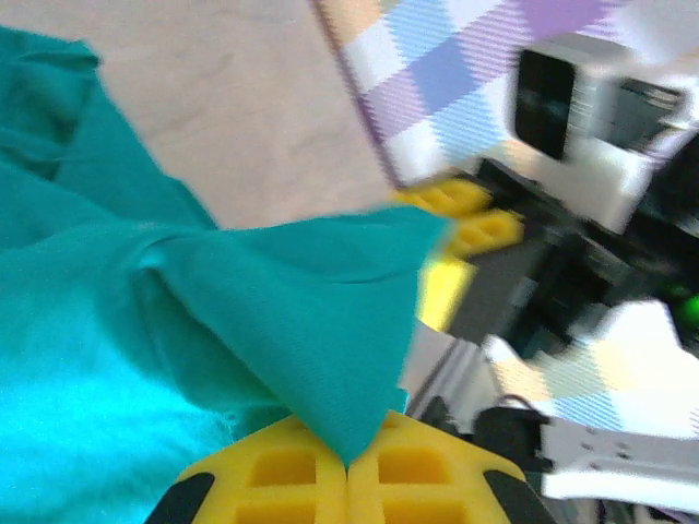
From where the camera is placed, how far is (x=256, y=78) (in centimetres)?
49.2

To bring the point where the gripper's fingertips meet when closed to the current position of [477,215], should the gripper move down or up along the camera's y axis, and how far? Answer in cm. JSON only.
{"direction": "up", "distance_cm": 5.7}

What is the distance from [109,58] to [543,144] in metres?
0.344

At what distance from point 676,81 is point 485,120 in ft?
1.745

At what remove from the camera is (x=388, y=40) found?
68.6cm

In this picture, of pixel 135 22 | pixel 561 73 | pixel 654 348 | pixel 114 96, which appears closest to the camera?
pixel 561 73

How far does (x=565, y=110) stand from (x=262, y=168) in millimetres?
335

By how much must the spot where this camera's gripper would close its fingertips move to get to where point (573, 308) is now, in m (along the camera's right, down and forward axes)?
(0.095, -0.017, 0.084)

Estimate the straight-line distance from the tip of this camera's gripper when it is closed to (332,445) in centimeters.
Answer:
2.5

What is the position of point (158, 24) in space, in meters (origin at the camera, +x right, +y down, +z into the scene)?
(-0.174, -0.226, 0.401)

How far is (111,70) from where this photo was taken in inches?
13.65

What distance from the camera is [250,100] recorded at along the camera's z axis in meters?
0.472

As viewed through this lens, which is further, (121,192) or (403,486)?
(121,192)

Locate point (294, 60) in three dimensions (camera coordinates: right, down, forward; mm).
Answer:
(-65, -270, 568)

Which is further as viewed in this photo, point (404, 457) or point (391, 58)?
point (391, 58)

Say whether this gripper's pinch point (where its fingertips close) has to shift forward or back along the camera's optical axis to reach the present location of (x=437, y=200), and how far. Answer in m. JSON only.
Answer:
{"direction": "forward", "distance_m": 0.098}

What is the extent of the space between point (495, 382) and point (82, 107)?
711 millimetres

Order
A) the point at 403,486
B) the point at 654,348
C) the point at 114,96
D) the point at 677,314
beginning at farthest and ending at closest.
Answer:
the point at 654,348 → the point at 114,96 → the point at 677,314 → the point at 403,486

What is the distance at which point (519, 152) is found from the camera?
2.109ft

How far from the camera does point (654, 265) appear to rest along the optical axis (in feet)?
0.549

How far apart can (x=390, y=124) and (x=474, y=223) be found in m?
0.596

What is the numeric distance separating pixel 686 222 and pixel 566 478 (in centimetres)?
27.9

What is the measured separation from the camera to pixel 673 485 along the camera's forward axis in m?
0.354

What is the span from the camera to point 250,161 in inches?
17.39

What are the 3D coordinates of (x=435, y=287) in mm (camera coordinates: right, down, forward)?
(35, 9, 163)

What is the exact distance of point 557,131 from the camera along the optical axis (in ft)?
0.582

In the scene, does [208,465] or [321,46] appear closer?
[208,465]
